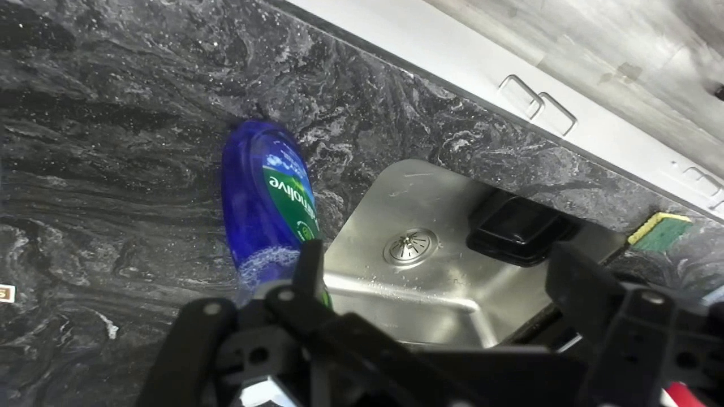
In this picture, how far from the camera is the blue soap bottle @ (x=249, y=186)? In cm, please. Just the number.
32.9
the yellow-and-green sponge @ (x=662, y=232) vs the spot at pixel (x=112, y=165), which is further away
yellow-and-green sponge @ (x=662, y=232)
does the camera sit more than 130 centimeters from the black tub @ (x=520, y=226)
True or false?
false
Is the steel sink @ (x=430, y=198) farther from the camera than the dark counter @ (x=142, y=142), or is it the other way around?
steel sink
What's the range from the camera to the spot at pixel (x=301, y=272)? In cm, please. Just the number.
13.0
What's the depth of the spot at pixel (x=264, y=311) in this frame? In cm, please. Just the number.
11.2
Is the spot at pixel (x=143, y=279) nearer to the camera than the spot at pixel (x=564, y=291), or the other way round?
spot at pixel (x=564, y=291)
Find the distance between the spot at pixel (x=637, y=258) and the camera. In cm, please. Just the number.
77.4
